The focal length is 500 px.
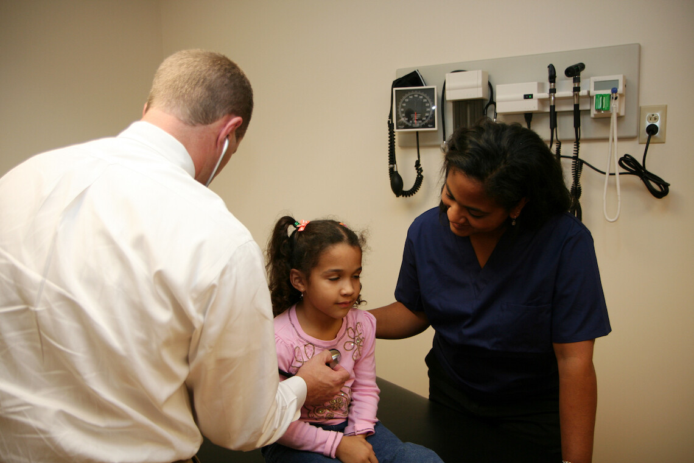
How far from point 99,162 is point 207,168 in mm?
210

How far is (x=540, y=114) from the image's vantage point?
177 centimetres

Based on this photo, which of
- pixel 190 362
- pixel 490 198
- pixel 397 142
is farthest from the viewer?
pixel 397 142

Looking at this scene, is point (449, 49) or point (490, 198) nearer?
point (490, 198)

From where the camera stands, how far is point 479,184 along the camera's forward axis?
3.63ft

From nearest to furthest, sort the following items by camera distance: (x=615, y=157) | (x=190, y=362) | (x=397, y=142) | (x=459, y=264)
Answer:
(x=190, y=362), (x=459, y=264), (x=615, y=157), (x=397, y=142)

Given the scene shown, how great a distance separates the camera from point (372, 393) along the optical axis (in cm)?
127

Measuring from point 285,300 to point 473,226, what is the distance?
1.73 ft

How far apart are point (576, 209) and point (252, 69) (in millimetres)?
1580

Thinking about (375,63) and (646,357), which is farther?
(375,63)

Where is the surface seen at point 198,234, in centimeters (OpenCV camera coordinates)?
(-23, 0, 77)

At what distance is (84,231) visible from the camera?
755 millimetres

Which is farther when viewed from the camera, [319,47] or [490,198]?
[319,47]

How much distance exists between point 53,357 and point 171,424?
0.70 ft

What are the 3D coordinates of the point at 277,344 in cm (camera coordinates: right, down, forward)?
(-17, 27, 121)

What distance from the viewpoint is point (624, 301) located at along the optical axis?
68.5 inches

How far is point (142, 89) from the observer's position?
2.54 m

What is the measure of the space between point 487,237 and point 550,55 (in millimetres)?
828

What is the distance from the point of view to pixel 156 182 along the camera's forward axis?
0.79 metres

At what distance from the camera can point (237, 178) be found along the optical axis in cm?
256

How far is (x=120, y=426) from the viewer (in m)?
0.79

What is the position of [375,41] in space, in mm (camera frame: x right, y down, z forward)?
(119, -778, 2072)

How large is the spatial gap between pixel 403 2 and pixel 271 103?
0.76m
